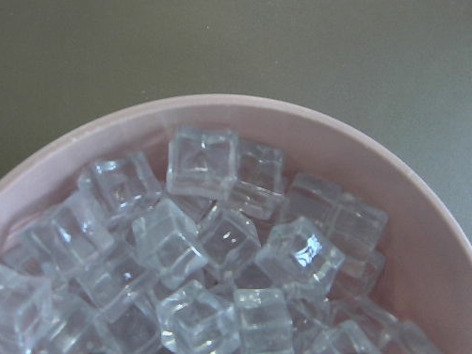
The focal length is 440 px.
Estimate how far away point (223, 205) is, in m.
0.177
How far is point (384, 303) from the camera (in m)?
0.193
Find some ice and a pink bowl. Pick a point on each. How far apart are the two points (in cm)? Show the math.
Ice: at (203, 156), depth ≈ 16.6 cm
Pink bowl: at (433, 282), depth ≈ 17.0 cm
Gap across the image ≈ 10.3 cm
Depth gap = 17.0 - 16.6 = 0.4 cm
Total distance = √(gap across the image² + depth gap²) = √(10.3² + 0.4²) = 10.3 cm
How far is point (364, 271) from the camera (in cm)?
17.7
